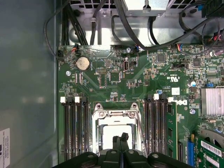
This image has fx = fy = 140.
**The green motherboard @ (115, 82) and the point at (23, 86): which of them is farther from the lens?
A: the point at (23, 86)
B: the green motherboard @ (115, 82)**
B

**The point at (27, 33) and the point at (203, 128): which of them is farther from the lens?
A: the point at (203, 128)
B: the point at (27, 33)**
A

**The point at (40, 65) and the finned heatsink @ (212, 101): which of them is farther from the lens?
A: the finned heatsink @ (212, 101)
B: the point at (40, 65)**
A

**The point at (170, 43) and the point at (35, 90): which of them is farther from the lens?
A: the point at (170, 43)
B: the point at (35, 90)**
A

**Estimate the camera's range to the point at (60, 125).
A: 42.2 cm
B: 21.4 cm**
B

